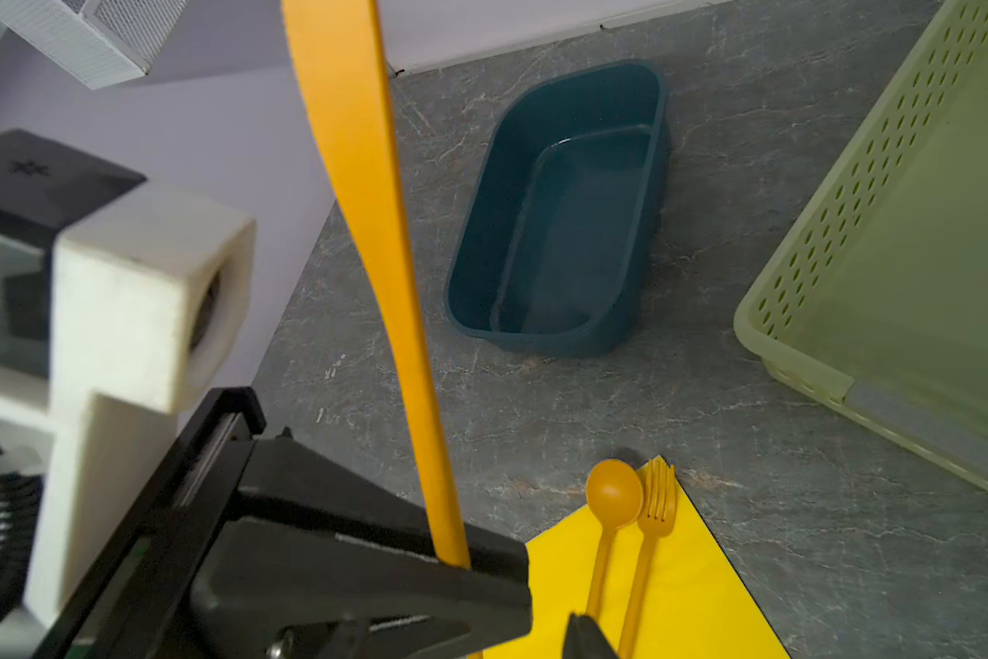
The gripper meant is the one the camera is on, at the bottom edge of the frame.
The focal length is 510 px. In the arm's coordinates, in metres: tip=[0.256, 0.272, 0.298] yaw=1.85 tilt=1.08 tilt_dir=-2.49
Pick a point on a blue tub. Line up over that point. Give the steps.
Blue tub: pixel (551, 261)
Where the gripper would land: (732, 644)
Gap right in the picture ~ -0.086 m
Gap up in the picture ~ 0.296 m
Picture right, in the arm's axes = (cos(yaw), sin(yaw)) = (cos(1.85), sin(1.85)) = (-0.276, 0.961)
Picture up, in the arm's axes = (-sin(yaw), cos(yaw)) = (-0.961, -0.276)
Move = gap right * picture right + gap up * picture up = -0.086 * (-0.276, 0.961) + 0.296 * (-0.961, -0.276) = (-0.261, -0.164) m
New position = tip + move = (0.256, 0.272) + (-0.261, -0.164) = (-0.005, 0.108) m
Distance to move = sqrt((-0.261)**2 + (-0.164)**2) = 0.308 m
Lined up already (within 0.02 m)? 0.308 >= 0.02, so no
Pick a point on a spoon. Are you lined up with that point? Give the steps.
Spoon: pixel (612, 490)
Where the gripper would land: (732, 644)
Gap right in the picture ~ -0.053 m
Gap up in the picture ~ 0.090 m
Picture right, in the arm's axes = (cos(yaw), sin(yaw)) = (cos(1.85), sin(1.85)) = (-0.276, 0.961)
Picture up, in the arm's axes = (-sin(yaw), cos(yaw)) = (-0.961, -0.276)
Move = gap right * picture right + gap up * picture up = -0.053 * (-0.276, 0.961) + 0.090 * (-0.961, -0.276) = (-0.072, -0.076) m
New position = tip + move = (0.256, 0.272) + (-0.072, -0.076) = (0.184, 0.196) m
Distance to move = sqrt((-0.072)**2 + (-0.076)**2) = 0.105 m
Lined up (within 0.02 m)? 0.105 >= 0.02, so no
